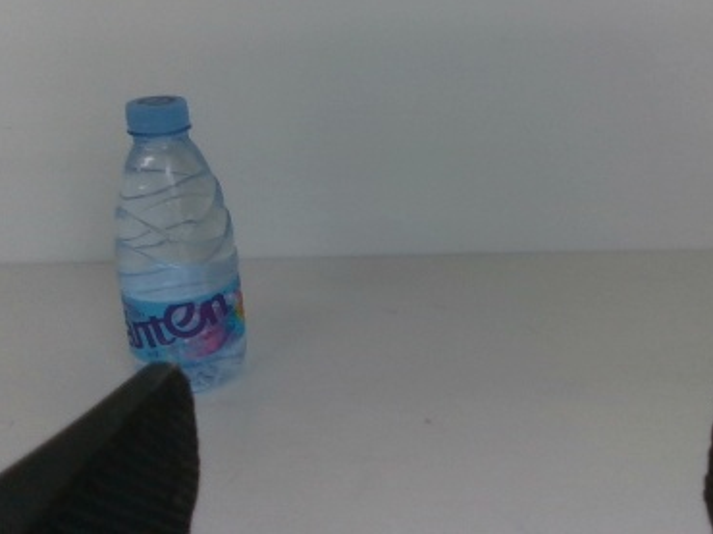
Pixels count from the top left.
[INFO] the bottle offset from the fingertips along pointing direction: 32.1 centimetres
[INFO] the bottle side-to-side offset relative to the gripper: left 13.3 centimetres
